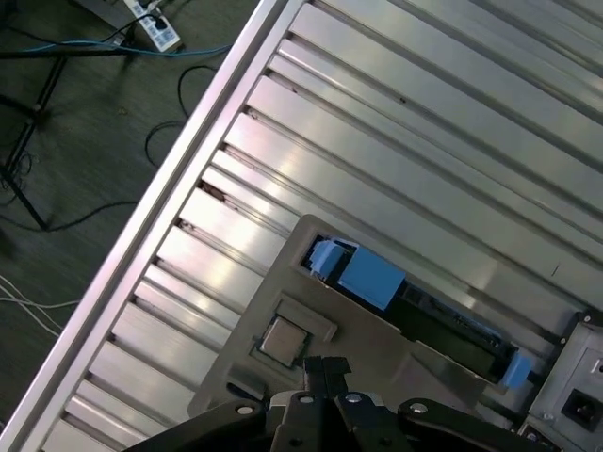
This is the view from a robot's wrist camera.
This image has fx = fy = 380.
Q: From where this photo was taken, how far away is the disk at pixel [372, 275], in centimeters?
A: The depth is 18 centimeters.
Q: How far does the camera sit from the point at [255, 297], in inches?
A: Close to 13 inches.
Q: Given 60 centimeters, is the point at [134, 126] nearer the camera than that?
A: No.
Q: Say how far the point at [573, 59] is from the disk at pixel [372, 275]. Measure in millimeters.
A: The distance is about 332 millimeters.
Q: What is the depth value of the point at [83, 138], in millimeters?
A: Maybe 1176 millimeters.
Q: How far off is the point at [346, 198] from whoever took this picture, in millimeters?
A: Depth: 340 millimeters.
